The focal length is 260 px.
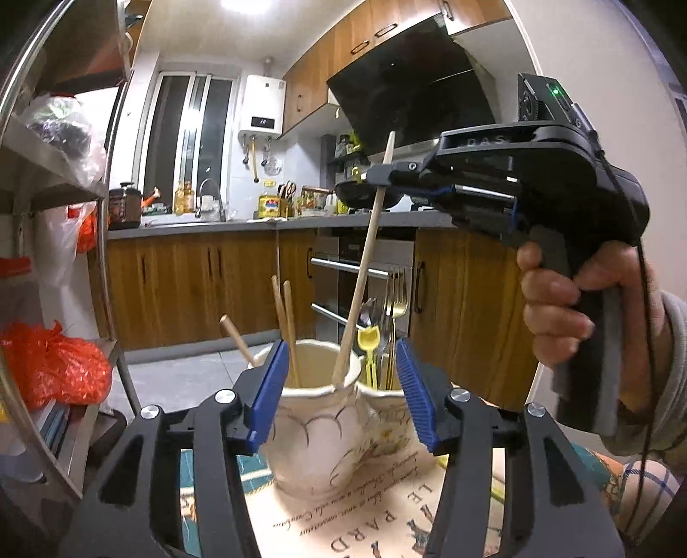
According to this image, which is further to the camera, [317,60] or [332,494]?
[317,60]

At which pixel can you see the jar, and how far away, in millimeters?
(313,434), 155 millimeters

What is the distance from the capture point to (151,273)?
3.878ft

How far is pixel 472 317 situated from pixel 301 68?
2.068 m

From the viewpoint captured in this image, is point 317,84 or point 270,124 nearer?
point 317,84

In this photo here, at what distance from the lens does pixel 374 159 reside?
1536 mm

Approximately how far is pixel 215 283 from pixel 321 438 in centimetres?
144.7

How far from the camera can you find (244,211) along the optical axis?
192.6 cm

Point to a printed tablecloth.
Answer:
(343, 524)

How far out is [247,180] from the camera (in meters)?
1.909

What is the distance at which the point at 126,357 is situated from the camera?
44.55 inches

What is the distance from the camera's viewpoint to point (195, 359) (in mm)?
1352

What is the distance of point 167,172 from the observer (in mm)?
1635

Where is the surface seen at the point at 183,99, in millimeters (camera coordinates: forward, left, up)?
(1539, 1327, 1540)

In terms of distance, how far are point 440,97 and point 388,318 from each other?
1158mm

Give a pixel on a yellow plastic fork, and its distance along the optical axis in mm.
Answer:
(369,344), 275 mm

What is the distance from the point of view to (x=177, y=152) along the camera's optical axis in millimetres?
1648

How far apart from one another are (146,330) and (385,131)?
5.820ft

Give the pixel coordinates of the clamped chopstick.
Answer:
[365,266]

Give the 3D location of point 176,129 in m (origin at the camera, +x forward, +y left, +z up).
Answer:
(1.585, 1.343, 1.247)

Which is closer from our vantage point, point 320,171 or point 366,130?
point 366,130

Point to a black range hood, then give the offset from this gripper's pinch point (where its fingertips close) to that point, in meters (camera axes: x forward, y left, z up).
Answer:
(412, 95), offset (0.886, -0.349, 0.943)
